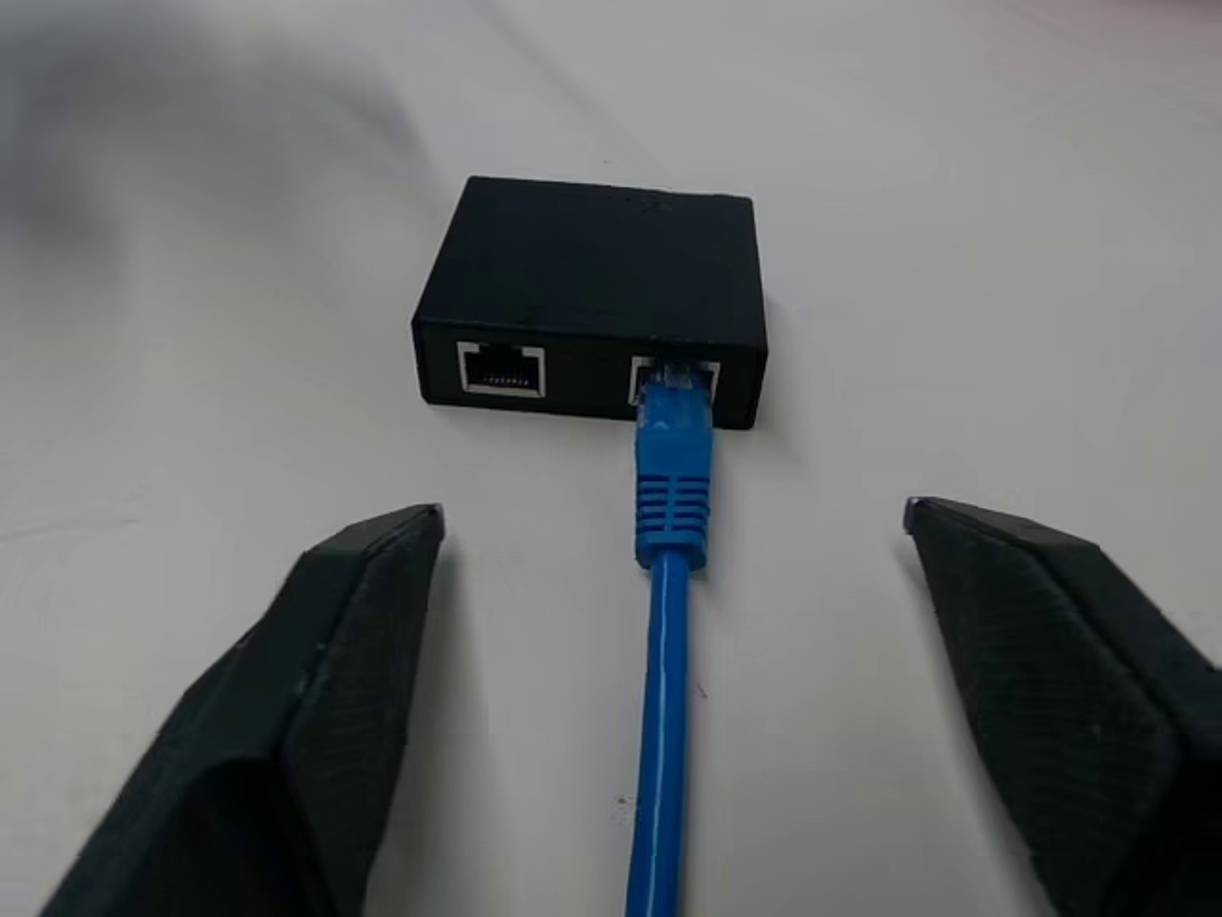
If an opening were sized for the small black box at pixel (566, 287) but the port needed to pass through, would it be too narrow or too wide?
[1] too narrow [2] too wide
[2] too wide
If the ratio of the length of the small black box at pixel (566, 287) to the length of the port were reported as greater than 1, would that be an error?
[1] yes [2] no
[2] no
